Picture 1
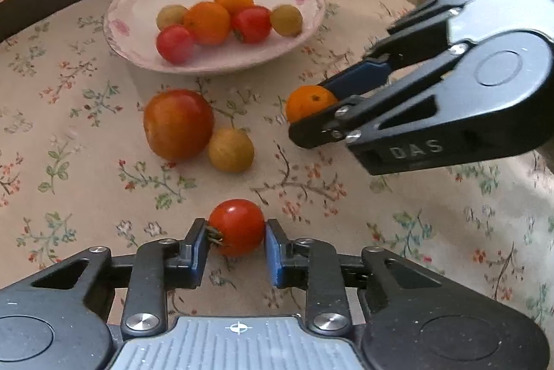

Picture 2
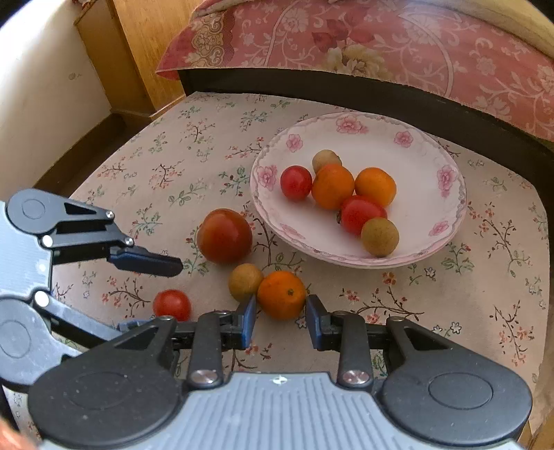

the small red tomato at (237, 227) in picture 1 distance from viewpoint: 0.145 meters
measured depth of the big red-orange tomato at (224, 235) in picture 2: 0.183 meters
